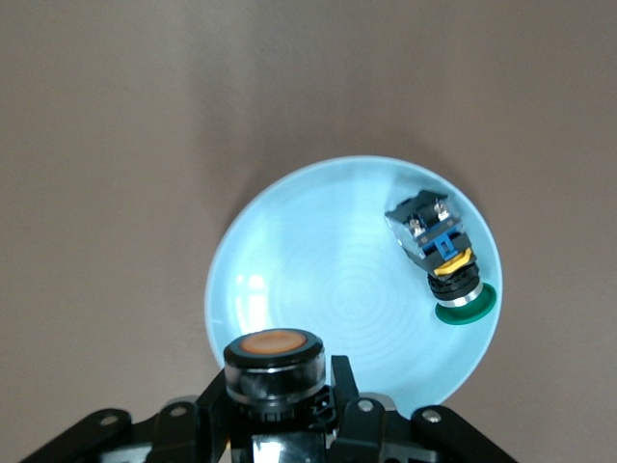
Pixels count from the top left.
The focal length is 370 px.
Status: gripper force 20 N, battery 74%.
Depth to the blue plate at pixel [289, 280], please.
Approximately 23.5 cm.
Estimate the distance between the camera and the orange switch at pixel [275, 362].
Depth: 12.1 cm.
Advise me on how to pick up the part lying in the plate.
Grip it gently around its sturdy body, avoiding the exposed terminals and the plate's rim.
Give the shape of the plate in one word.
Round
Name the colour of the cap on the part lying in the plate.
The cap is green.
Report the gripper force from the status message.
20 N
